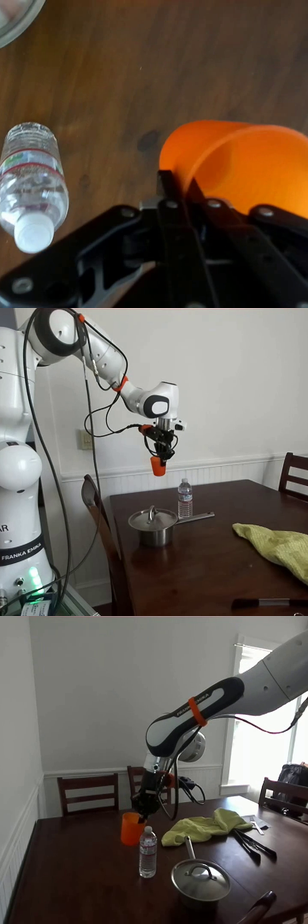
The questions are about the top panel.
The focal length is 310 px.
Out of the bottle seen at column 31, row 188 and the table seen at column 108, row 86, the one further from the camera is the table.
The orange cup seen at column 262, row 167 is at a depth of 7.8 in.
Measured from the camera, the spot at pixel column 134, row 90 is 16.8 in away.
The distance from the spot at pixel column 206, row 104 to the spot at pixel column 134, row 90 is 4.6 in.
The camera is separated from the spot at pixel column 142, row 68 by 16.5 in.
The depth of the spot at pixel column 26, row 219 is 8.9 in.
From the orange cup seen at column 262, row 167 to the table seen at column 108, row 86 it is 10.4 in.
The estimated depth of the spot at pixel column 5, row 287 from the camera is 3.1 in.
